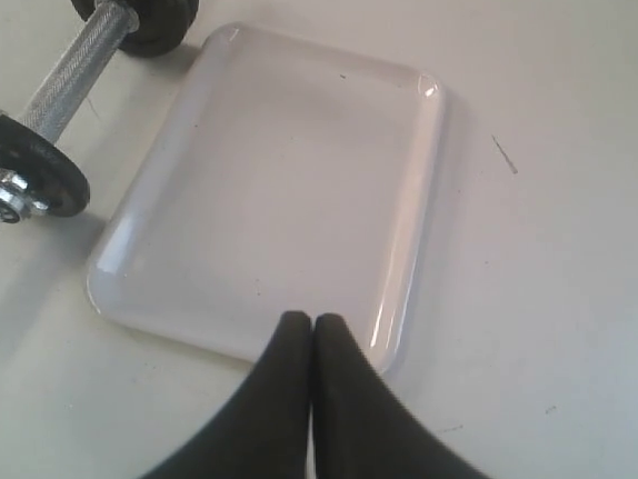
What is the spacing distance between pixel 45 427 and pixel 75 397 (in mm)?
21

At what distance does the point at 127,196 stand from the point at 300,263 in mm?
134

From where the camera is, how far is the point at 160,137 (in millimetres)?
418

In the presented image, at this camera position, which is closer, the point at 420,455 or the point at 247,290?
the point at 420,455

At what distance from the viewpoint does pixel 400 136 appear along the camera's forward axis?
0.437 m

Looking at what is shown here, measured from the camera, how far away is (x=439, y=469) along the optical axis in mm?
70

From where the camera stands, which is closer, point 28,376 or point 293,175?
point 28,376

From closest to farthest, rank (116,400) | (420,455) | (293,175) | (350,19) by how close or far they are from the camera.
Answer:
(420,455) → (116,400) → (293,175) → (350,19)

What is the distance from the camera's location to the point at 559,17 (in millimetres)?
515

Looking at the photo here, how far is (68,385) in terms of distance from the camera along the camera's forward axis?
336 millimetres

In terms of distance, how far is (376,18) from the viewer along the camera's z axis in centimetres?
50.2

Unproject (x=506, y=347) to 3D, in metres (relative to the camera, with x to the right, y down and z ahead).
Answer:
(0.122, 0.070, 0.362)

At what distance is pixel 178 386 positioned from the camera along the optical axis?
34.0 cm

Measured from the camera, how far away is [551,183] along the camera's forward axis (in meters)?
0.424

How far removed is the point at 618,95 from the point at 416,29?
0.605ft

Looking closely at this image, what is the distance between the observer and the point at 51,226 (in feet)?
1.256

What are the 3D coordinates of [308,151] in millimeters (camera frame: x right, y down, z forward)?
(-8, -69, 425)

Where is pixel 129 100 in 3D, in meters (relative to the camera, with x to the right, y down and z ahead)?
(-0.152, -0.112, 0.438)

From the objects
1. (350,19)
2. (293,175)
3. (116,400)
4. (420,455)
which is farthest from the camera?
(350,19)

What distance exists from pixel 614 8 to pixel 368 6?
9.44 inches

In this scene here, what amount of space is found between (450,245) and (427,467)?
0.335m

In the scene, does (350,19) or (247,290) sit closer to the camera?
(247,290)

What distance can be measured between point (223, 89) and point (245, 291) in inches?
7.10
